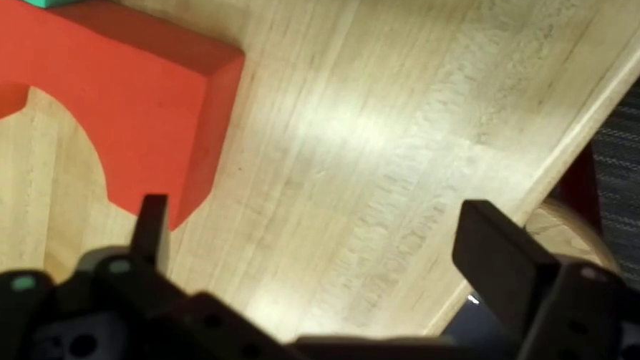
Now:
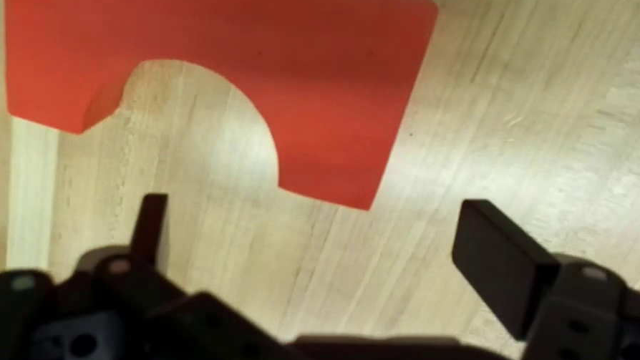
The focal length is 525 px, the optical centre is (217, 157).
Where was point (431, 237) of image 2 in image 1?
[259, 258]
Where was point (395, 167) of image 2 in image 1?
[229, 194]
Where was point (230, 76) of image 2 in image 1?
[67, 104]
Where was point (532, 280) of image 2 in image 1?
on the gripper
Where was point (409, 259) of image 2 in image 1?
[244, 274]
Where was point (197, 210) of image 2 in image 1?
[86, 202]
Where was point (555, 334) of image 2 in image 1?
on the gripper
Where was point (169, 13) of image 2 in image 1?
[21, 46]
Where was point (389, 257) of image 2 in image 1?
[229, 269]
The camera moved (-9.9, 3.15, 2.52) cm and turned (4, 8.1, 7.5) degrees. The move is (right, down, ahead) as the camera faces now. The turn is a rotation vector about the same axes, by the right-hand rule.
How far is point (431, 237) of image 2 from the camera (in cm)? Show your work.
Match in image 1: (259, 258)
Lens distortion: small
With the camera's turn undone = (259, 258) rotated by (-4, -8.1, -7.5) degrees = (200, 295)
Shift in x = 200 − 431 = -231 px
Pixels from centre = 200 − 217 = -17 px
Depth = (focal length × move right − pixels from centre × move ahead) ÷ shift = (525 × (-9.9) − (-17) × 2.52) ÷ (-231) = (-5197.5 − (-42.84)) ÷ (-231) = -5154.66 ÷ (-231) = 22.3 cm
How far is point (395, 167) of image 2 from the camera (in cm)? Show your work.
Match in image 1: (229, 194)
Lens distortion: small
With the camera's turn undone = (229, 194) rotated by (-4, -8.1, -7.5) degrees = (162, 234)
Shift in x = 162 − 395 = -233 px
Pixels from centre = 162 − 217 = -55 px
Depth = (focal length × move right − pixels from centre × move ahead) ÷ shift = (525 × (-9.9) − (-55) × 2.52) ÷ (-233) = (-5197.5 − (-138.6)) ÷ (-233) = -5058.9 ÷ (-233) = 21.7 cm
